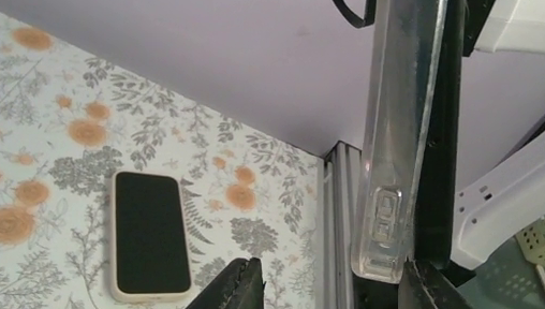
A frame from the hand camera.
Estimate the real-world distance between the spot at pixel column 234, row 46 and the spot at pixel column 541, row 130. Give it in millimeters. Just about 538mm.
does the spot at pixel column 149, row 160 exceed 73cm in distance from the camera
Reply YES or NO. NO
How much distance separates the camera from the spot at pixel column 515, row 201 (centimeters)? Its depth is about 41.7cm.
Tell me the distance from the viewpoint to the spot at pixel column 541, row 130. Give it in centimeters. It's roughly 75.6cm from the lens.
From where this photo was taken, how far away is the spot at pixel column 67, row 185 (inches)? 19.8in.
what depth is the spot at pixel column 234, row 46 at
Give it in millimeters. Somewhere near 707mm.
